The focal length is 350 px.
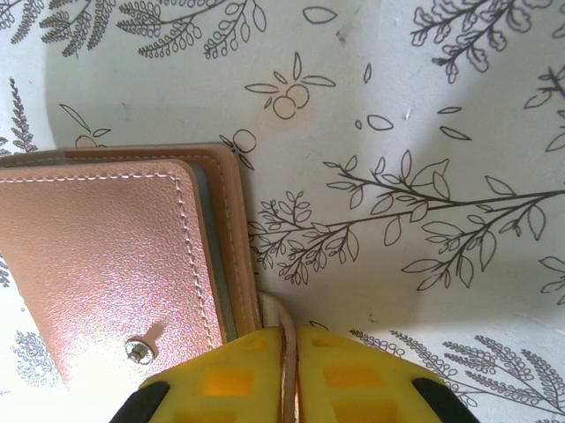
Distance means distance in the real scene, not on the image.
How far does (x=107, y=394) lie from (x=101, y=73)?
0.098m

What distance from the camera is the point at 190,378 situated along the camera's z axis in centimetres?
6.5

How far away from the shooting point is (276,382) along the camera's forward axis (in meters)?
0.063

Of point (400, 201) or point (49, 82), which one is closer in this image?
point (400, 201)

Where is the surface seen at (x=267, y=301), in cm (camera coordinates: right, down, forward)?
(-0.5, 2.4, 9.3)

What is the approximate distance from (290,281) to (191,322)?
0.090ft

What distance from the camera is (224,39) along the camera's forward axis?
0.242ft

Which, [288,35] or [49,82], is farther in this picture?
[49,82]

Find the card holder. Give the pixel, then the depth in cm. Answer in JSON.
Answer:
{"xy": [107, 256], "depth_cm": 8.5}

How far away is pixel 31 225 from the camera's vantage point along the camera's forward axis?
87mm

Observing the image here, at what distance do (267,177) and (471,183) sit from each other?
0.143 ft

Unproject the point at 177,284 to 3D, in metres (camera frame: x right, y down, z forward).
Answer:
(-0.026, 0.018, 0.083)

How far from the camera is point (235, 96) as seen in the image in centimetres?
7.8

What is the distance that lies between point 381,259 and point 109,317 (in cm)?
7.4

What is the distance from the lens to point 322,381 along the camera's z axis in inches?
2.47

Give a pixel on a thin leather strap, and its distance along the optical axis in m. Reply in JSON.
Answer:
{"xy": [275, 308], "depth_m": 0.092}

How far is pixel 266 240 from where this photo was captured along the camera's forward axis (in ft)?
0.293

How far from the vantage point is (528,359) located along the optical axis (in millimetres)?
76
